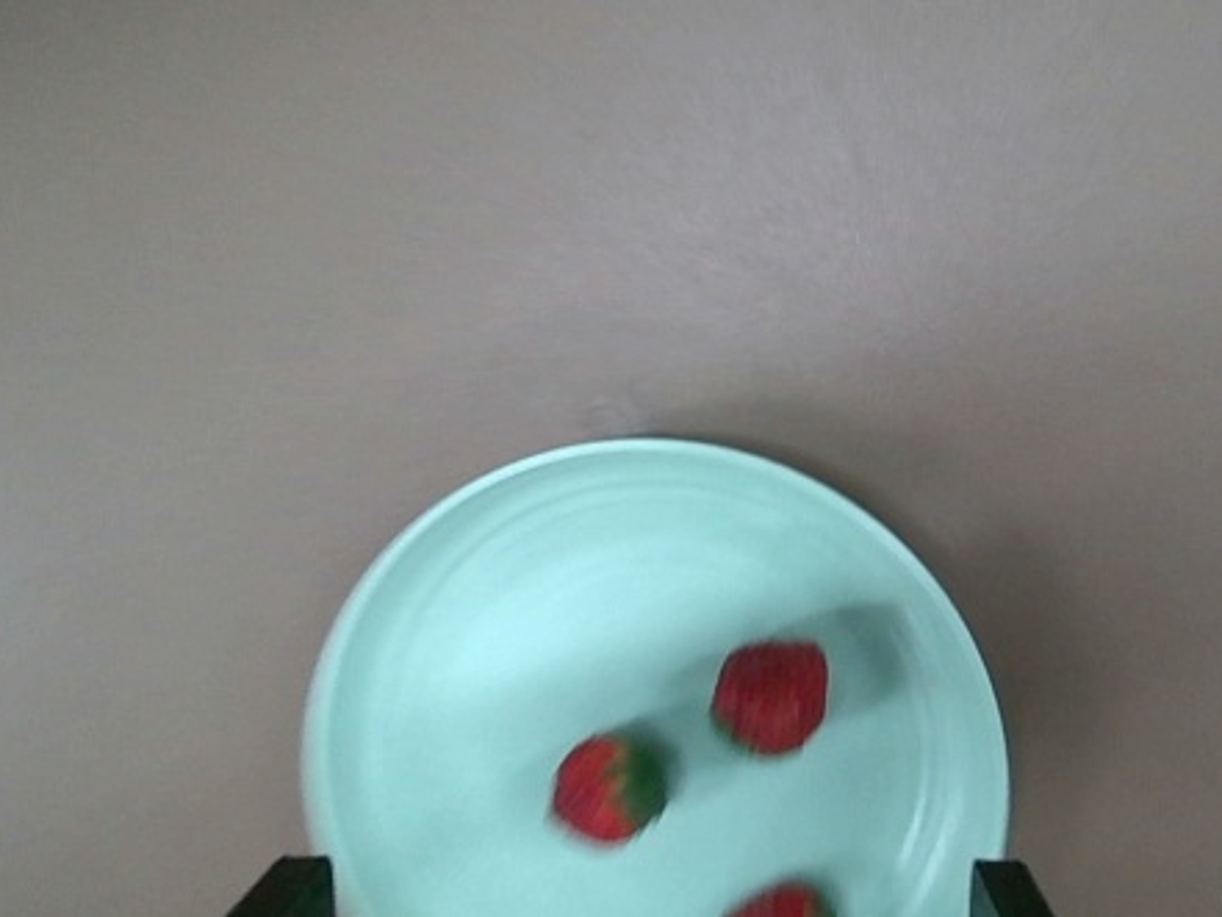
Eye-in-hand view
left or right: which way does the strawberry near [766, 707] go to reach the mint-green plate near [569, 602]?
Left

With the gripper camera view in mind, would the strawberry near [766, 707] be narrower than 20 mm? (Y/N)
N

